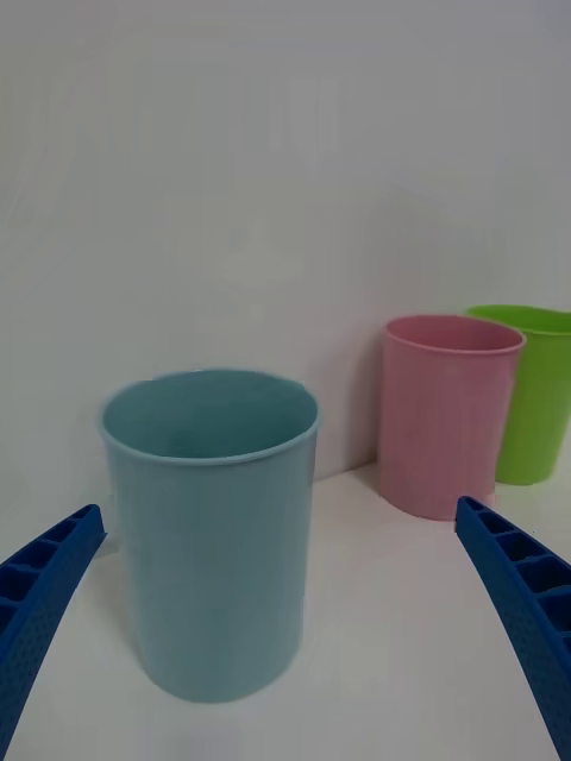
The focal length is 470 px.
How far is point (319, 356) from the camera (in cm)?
59.0
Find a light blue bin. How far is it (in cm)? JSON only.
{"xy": [214, 559], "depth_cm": 31.1}
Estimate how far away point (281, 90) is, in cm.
46.3
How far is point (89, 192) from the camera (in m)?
0.409
